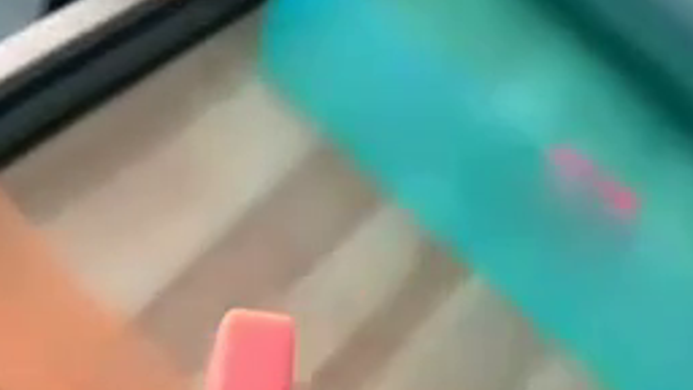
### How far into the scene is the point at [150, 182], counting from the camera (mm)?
322 millimetres

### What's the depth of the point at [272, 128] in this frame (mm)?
367 millimetres

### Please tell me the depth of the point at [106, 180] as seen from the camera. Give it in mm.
314 millimetres

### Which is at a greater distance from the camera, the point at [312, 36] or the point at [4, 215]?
the point at [312, 36]

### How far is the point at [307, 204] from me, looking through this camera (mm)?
352 millimetres

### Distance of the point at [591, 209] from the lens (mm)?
330 millimetres

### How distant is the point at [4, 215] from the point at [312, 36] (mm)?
174 millimetres

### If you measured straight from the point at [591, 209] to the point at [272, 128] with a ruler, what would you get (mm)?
125 millimetres

